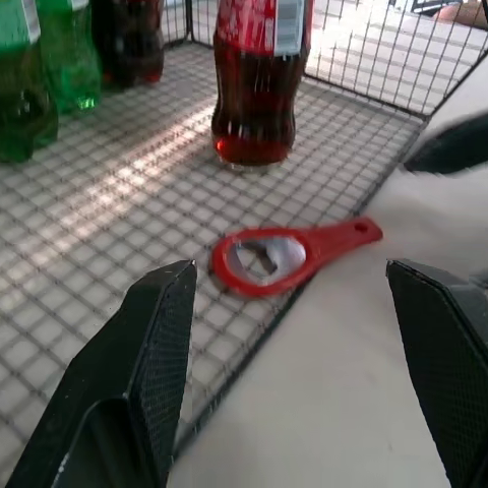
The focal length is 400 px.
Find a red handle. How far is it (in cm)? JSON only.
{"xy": [325, 243], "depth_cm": 20.6}
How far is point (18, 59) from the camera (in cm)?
20.0
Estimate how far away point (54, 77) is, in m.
0.257
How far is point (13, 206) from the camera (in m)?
0.209
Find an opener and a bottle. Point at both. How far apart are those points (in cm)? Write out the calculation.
Opener: pixel (292, 254), depth ≈ 20.1 cm
Bottle: pixel (262, 36), depth ≈ 20.6 cm
Offset in the image plane ≈ 11.3 cm
Depth offset = 20.6 - 20.1 = 0.5 cm
Straight-line distance = sqrt(offset in the image plane^2 + depth offset^2) = sqrt(11.3^2 + 0.5^2) = 11.3 cm
